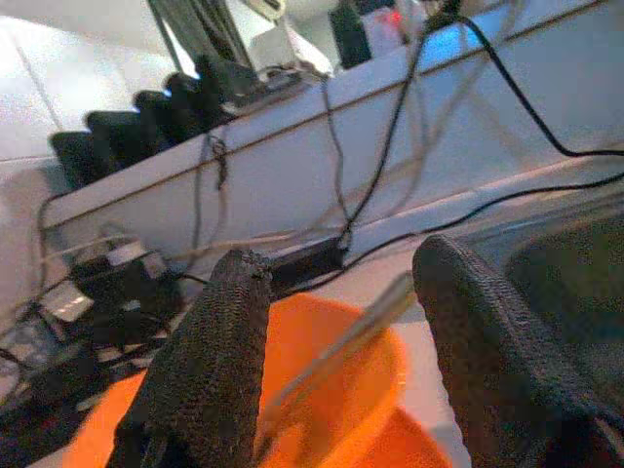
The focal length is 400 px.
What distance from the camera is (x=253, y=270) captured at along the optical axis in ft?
0.30

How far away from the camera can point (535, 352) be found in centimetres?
6.0

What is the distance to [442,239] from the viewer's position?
0.311 feet

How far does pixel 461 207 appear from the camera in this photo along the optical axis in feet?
1.67

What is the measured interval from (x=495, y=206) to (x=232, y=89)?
414 millimetres

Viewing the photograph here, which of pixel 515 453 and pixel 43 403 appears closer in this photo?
pixel 515 453

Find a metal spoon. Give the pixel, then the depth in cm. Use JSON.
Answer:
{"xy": [355, 336], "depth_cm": 22.0}

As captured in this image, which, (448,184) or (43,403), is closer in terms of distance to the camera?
(43,403)

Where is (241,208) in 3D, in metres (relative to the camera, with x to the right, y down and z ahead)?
(-0.111, -0.038, 0.573)

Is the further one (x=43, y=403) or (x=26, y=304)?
(x=26, y=304)

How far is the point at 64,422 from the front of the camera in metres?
0.36

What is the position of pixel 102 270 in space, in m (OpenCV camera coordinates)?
(-0.304, 0.052, 0.552)

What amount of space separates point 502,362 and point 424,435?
0.479 ft

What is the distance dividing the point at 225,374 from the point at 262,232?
51.8 cm

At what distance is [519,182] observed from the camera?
489mm

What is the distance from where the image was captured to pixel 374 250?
0.52 metres

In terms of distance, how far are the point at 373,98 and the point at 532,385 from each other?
18.26 inches

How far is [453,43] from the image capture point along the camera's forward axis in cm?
43.9
